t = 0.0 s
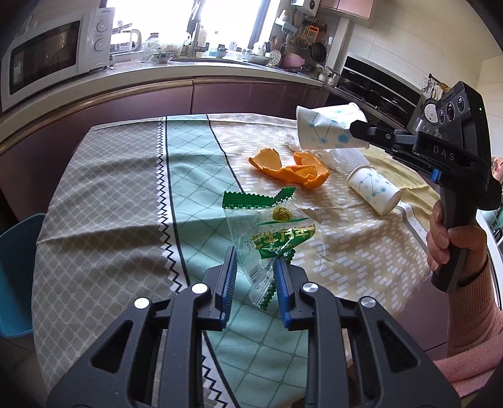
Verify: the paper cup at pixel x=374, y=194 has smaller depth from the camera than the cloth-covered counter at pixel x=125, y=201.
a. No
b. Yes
a
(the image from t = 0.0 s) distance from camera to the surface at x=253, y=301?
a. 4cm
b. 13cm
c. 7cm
b
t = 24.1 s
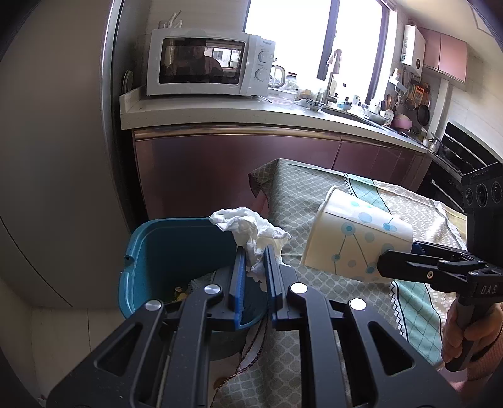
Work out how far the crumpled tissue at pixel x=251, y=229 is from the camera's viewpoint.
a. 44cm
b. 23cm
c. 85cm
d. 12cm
d
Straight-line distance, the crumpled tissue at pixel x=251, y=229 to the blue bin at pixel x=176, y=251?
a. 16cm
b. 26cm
b
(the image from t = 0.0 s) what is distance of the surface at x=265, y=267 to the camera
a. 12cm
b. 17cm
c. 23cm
a
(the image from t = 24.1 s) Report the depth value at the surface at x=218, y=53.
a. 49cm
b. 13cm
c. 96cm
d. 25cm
a
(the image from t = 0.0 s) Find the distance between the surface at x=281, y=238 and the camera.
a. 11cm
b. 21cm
a
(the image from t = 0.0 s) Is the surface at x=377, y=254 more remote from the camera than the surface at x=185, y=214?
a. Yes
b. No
a
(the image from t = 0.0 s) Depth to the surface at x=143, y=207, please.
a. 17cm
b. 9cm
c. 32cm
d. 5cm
a
